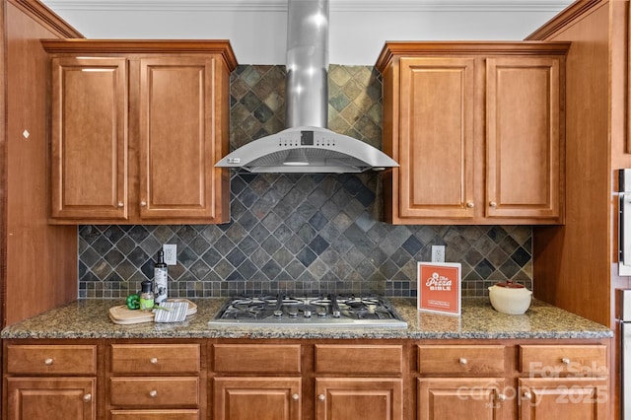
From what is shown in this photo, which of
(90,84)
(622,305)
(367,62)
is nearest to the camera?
(622,305)

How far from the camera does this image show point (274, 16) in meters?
2.67

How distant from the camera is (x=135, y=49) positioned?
7.30 feet

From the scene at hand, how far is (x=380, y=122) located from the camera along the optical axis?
8.58ft

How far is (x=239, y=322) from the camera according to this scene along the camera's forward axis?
2010 mm

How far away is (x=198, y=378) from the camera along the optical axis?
193cm

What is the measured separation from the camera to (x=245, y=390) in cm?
193

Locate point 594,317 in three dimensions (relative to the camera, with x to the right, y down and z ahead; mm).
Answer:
(1348, 523, 2012)

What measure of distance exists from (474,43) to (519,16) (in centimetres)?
72

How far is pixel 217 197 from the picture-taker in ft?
7.42

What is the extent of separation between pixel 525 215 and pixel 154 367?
2037 millimetres

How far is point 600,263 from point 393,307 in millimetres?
1036

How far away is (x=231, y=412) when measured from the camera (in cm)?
192

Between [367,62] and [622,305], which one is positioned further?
[367,62]

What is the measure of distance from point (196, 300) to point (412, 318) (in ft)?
4.25

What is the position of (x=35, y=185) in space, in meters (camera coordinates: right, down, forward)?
(-1.44, -0.12, 2.14)

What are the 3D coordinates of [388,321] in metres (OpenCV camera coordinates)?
(0.36, 0.54, 2.01)

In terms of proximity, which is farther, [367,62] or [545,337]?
[367,62]

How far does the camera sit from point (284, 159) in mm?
2352

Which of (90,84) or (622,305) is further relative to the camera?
(90,84)

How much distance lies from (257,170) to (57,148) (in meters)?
1.06

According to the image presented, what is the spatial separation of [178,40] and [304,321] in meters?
1.60

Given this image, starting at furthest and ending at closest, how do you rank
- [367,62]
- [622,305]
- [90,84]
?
1. [367,62]
2. [90,84]
3. [622,305]
